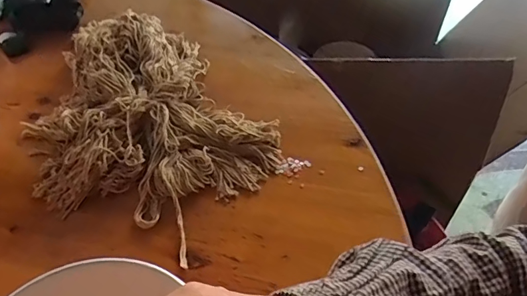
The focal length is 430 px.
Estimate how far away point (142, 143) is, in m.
0.52
